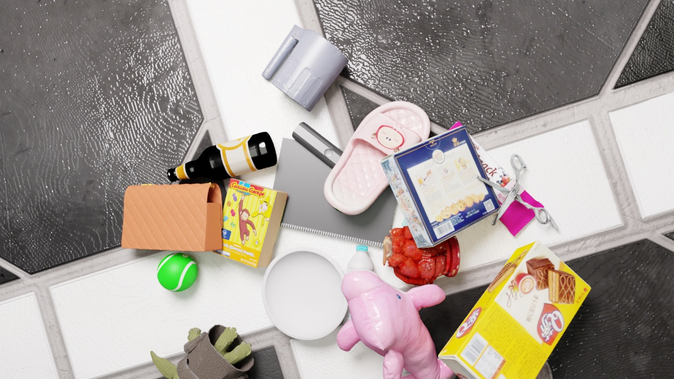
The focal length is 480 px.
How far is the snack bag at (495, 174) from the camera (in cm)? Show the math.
Edge pixels: (449, 129), (535, 214)
Actual span ≈ 19.6 cm
Apparent span = √((535 - 449)² + (214 - 129)²) = 121 px
Depth = focal length · actual span / apparent span = 480 · 19.6 / 121 = 77.8 cm
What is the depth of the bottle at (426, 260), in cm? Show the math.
Edge pixels: (383, 255), (460, 255)
Actual span ≈ 12.1 cm
Apparent span = 460 - 383 = 77 px
Depth = focal length · actual span / apparent span = 480 · 12.1 / 77 = 75.4 cm
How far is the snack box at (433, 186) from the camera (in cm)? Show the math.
Edge pixels: (420, 142), (460, 231)
Actual span ≈ 14.7 cm
Apparent span = √((460 - 420)² + (231 - 142)²) = 98 px
Depth = focal length · actual span / apparent span = 480 · 14.7 / 98 = 72.0 cm
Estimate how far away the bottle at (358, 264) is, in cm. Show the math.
Edge pixels: (367, 245), (346, 319)
Actual span ≈ 12.5 cm
Apparent span = √((367 - 346)² + (319 - 245)²) = 77 px
Depth = focal length · actual span / apparent span = 480 · 12.5 / 77 = 77.9 cm
